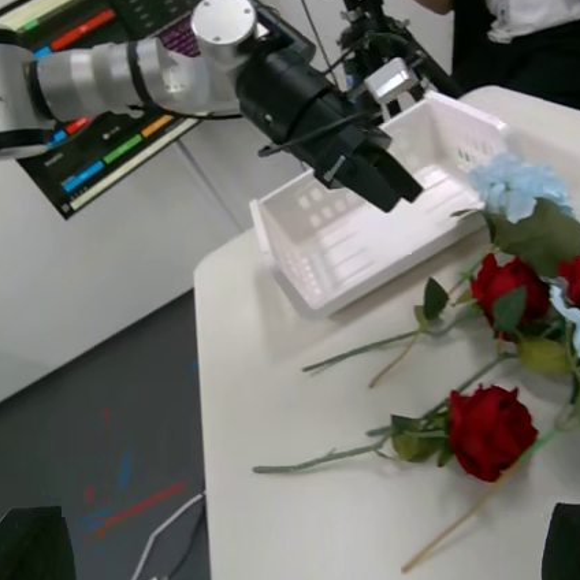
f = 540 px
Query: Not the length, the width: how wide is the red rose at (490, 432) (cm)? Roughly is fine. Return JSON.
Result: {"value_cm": 8}
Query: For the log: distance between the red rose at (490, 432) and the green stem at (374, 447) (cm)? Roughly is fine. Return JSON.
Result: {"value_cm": 14}
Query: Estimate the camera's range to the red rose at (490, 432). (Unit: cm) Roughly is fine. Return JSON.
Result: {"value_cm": 44}
